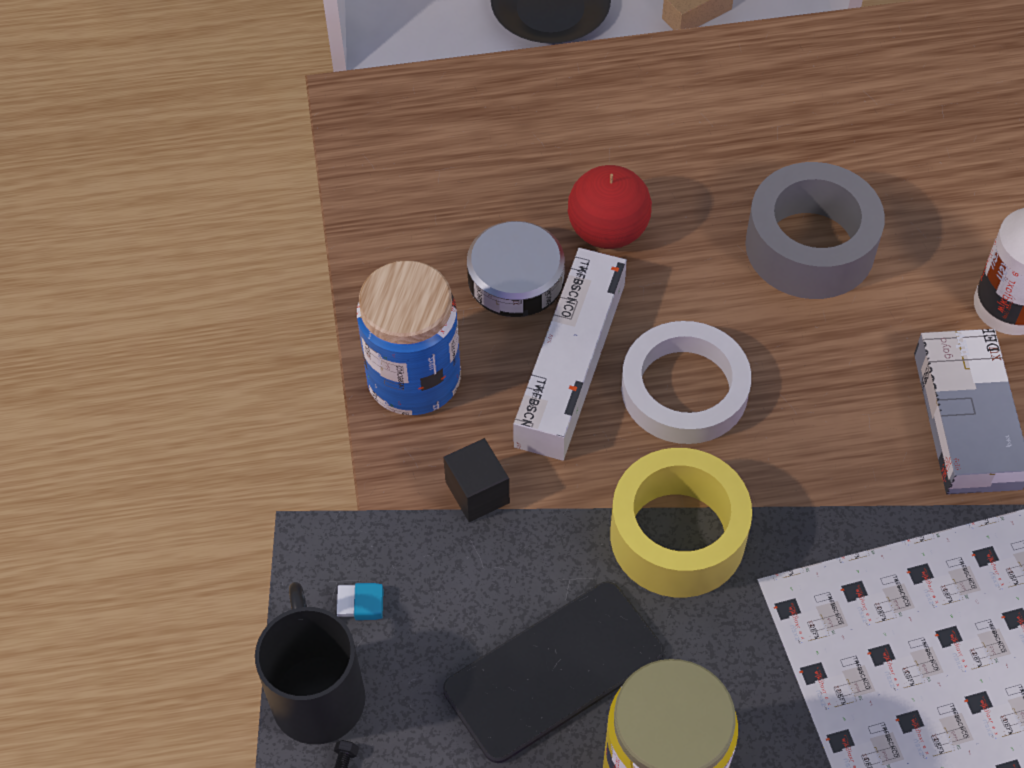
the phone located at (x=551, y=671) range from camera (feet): 4.1
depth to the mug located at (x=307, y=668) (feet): 4.2
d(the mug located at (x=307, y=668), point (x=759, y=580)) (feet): 1.2
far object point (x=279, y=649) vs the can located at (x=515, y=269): can located at (x=515, y=269)
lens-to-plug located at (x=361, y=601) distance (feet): 4.2
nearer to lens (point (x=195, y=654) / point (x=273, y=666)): point (x=273, y=666)
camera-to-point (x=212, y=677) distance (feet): 7.2
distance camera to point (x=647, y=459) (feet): 4.3
